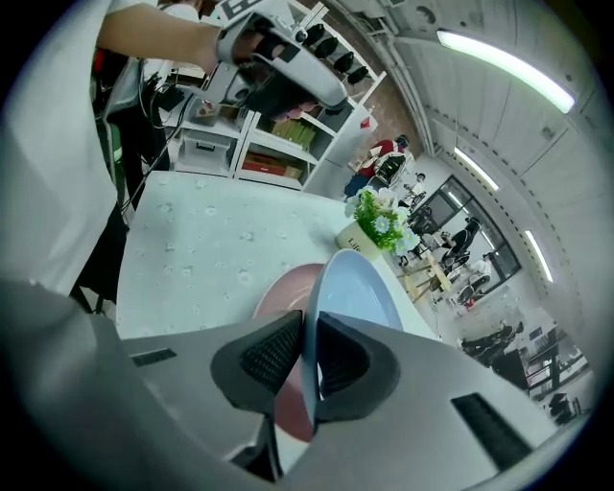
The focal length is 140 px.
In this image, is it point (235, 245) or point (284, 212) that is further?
point (284, 212)

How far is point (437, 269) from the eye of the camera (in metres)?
1.400

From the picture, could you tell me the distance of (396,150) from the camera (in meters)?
1.637

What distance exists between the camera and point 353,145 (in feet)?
6.110

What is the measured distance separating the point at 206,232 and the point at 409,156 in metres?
4.648

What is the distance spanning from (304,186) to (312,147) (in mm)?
589

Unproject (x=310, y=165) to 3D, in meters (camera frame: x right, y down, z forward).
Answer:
(0.038, -1.102, 1.988)

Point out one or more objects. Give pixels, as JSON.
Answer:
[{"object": "blue plate", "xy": [357, 293]}, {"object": "pink plate", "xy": [281, 287]}]

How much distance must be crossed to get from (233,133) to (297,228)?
1423mm

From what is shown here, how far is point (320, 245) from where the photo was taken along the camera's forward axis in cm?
35.3

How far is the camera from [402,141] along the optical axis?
168.8cm

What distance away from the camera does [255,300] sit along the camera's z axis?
19.3cm

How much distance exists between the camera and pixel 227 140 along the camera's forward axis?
3.873 ft

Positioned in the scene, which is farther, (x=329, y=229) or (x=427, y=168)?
(x=427, y=168)

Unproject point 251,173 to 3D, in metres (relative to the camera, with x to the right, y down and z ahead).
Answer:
(-0.695, -0.845, 1.656)

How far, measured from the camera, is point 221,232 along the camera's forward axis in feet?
0.739

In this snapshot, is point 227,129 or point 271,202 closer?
point 271,202

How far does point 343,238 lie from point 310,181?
1986 mm
